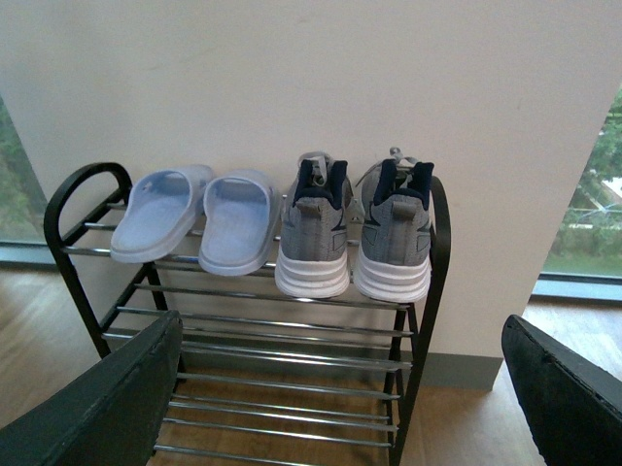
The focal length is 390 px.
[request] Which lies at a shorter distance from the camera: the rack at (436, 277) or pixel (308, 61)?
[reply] the rack at (436, 277)
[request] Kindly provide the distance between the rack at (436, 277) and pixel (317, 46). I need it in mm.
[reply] approximately 310 mm
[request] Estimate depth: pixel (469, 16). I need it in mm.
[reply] approximately 438 mm
